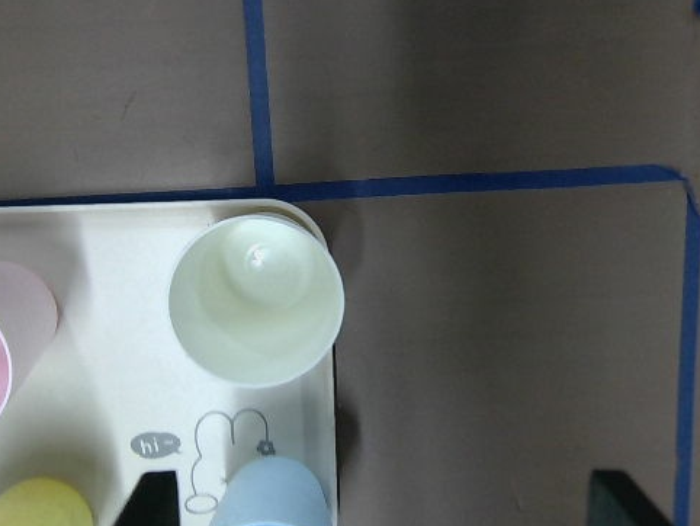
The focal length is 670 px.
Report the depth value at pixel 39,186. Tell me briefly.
Approximately 358 millimetres.

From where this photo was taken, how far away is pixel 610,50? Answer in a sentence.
The depth is 361 millimetres.

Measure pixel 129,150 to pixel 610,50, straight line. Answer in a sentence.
It comes to 264 millimetres.

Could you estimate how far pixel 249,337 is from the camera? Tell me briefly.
Somewhere near 349 millimetres.

